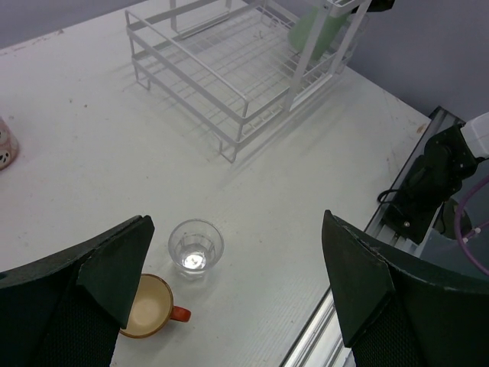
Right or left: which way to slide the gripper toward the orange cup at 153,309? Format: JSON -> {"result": "left"}
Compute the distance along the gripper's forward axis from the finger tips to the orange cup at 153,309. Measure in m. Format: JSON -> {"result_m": 0.033}
